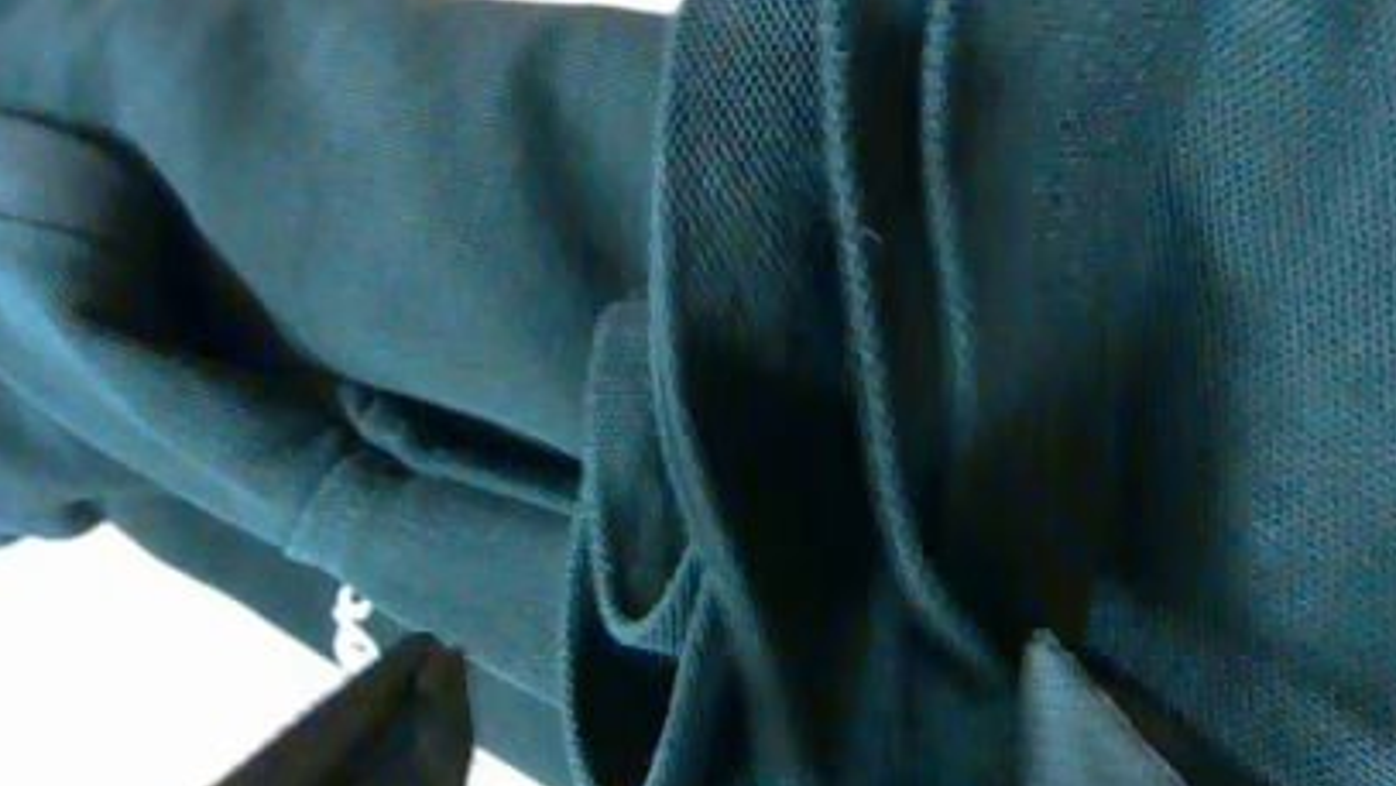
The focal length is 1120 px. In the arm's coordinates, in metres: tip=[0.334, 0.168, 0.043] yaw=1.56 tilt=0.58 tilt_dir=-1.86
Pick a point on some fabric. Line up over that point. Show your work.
Fabric: at (1157, 290)
Going straight down, the gripper lands at: (793, 643)
Offset right in the picture ≈ 0.025 m
Offset up in the picture ≈ 0.033 m
Picture right, in the arm's axes = (cos(yaw), sin(yaw)) = (cos(1.56), sin(1.56)) = (0.011, 1.000)
Picture up, in the arm's axes = (-sin(yaw), cos(yaw)) = (-1.000, 0.011)
Move = offset right × picture right + offset up × picture up = 0.025 × (0.011, 1.000) + 0.033 × (-1.000, 0.011) = (-0.033, 0.025) m
Goal = tip + move = (0.334, 0.168) + (-0.033, 0.025) = (0.301, 0.193) m
Length of the move = √((-0.033)² + 0.025²) = 0.041 m
Lined up before the move (within 0.02 m)? 0.041 ≥ 0.02, so no
